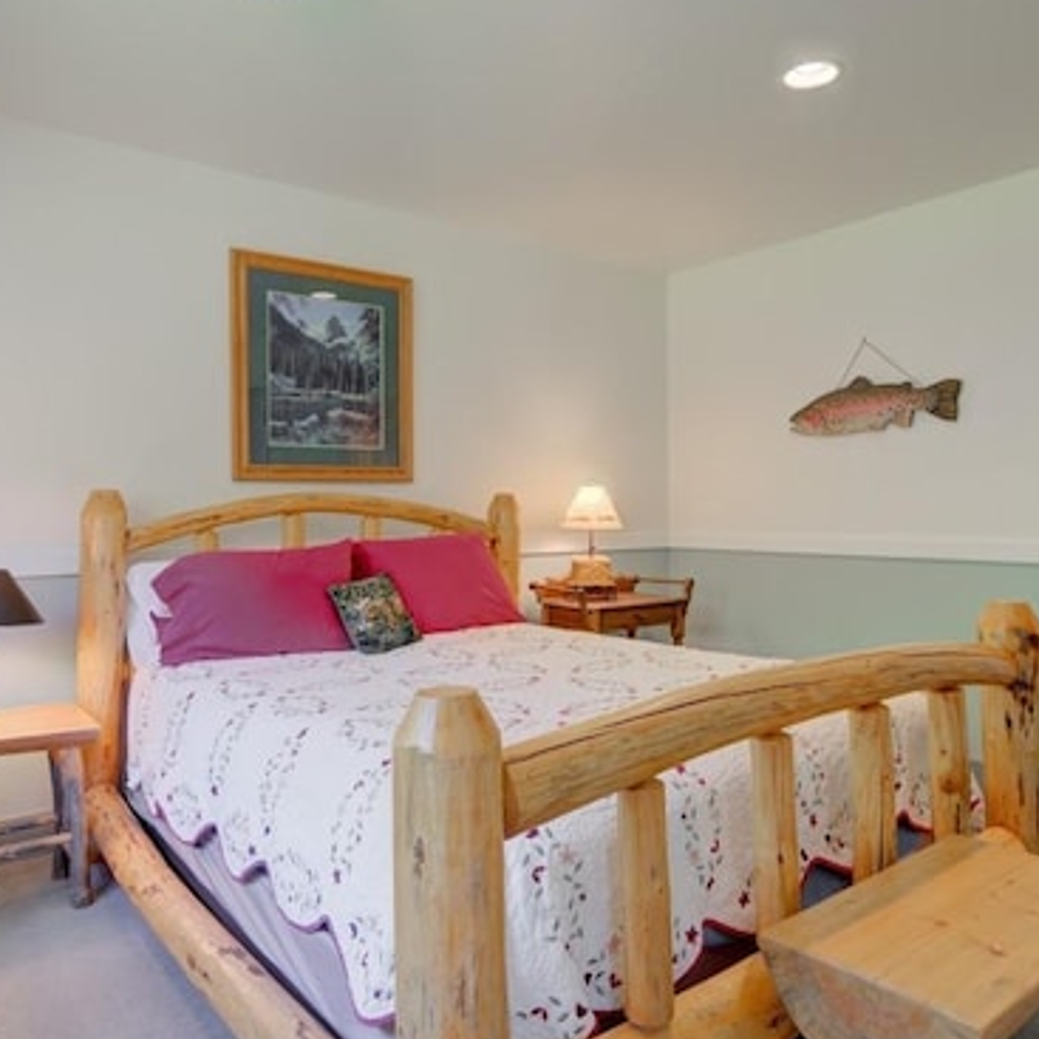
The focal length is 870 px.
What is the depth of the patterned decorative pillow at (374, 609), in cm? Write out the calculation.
Edge pixels: (357, 578), (390, 652)
Physical size ≈ 26.3 cm
Size in the image = √((390 - 357)² + (652 - 578)²) = 81 px
Depth = focal length × physical size / size in the image = 870 × 26.3 / 81 = 282.5 cm
